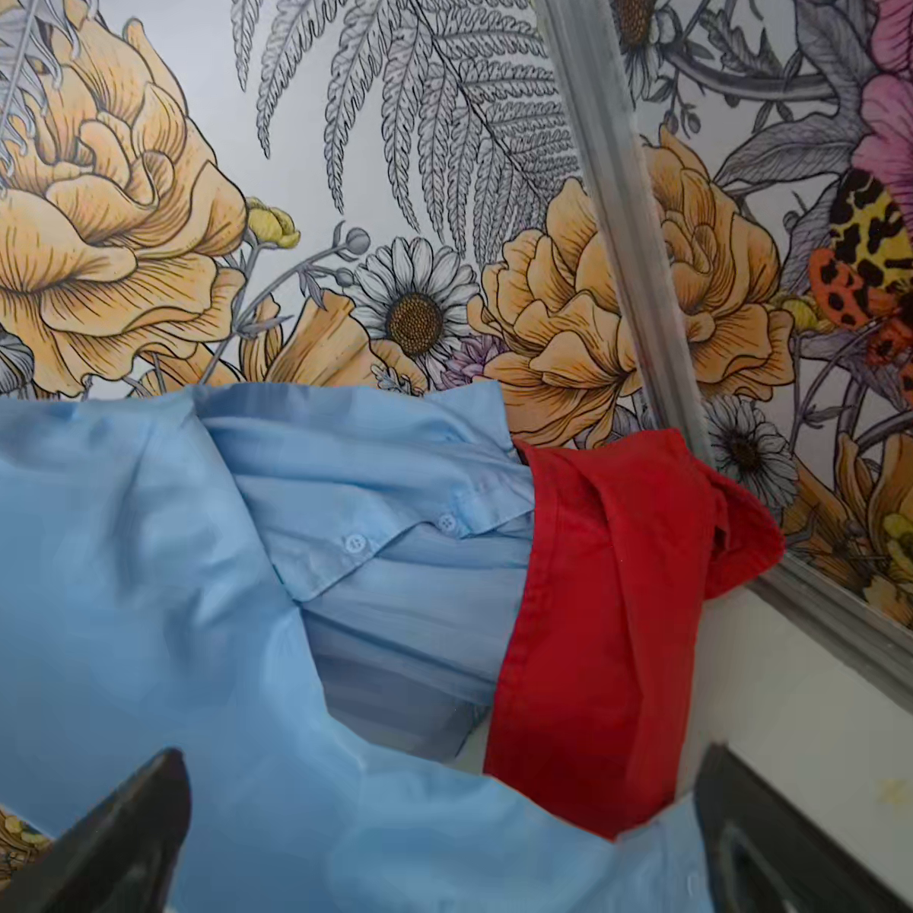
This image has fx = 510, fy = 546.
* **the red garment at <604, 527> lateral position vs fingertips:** right: 11.2 centimetres
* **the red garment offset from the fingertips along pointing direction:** 22.7 centimetres
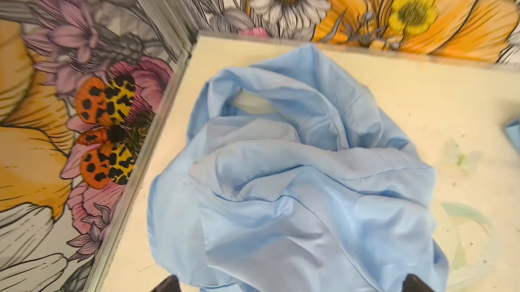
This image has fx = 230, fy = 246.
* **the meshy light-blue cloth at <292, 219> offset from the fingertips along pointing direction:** 9.1 centimetres
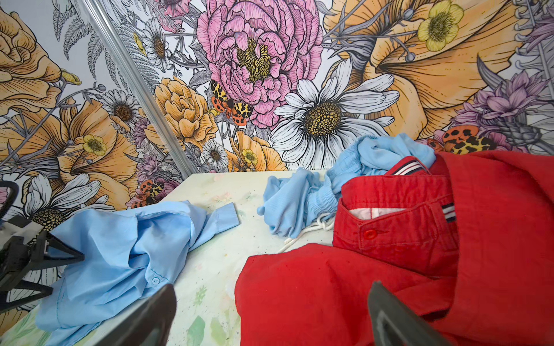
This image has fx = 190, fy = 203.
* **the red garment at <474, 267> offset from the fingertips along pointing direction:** 5.5 centimetres
